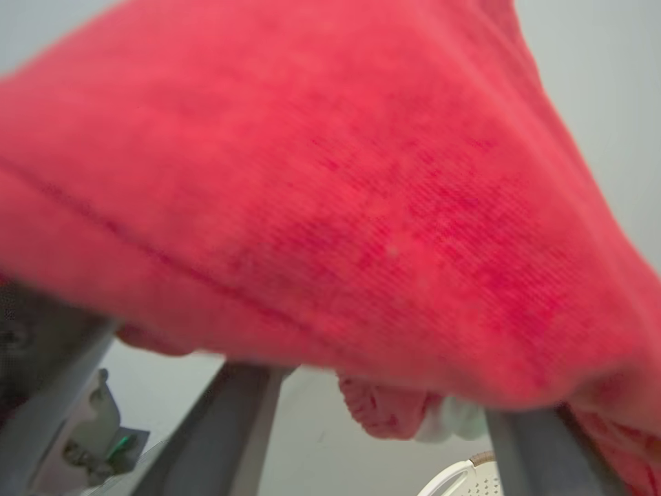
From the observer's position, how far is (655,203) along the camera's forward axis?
0.529 meters

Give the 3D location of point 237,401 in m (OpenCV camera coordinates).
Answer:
(-0.018, 0.029, 0.066)

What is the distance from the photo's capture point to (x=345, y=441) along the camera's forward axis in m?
0.638

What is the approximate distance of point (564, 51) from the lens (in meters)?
0.548

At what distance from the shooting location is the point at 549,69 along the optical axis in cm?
58.0

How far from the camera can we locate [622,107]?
0.512 m

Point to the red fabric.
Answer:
(340, 207)

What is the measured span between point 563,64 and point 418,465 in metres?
0.757

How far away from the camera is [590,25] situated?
50.0 cm

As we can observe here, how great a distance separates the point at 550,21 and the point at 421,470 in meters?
0.815

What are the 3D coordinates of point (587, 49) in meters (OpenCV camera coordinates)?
(0.436, -0.340, 0.518)

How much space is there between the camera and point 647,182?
0.527 m

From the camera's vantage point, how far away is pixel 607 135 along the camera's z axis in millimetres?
548

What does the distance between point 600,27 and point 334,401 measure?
84.0 cm
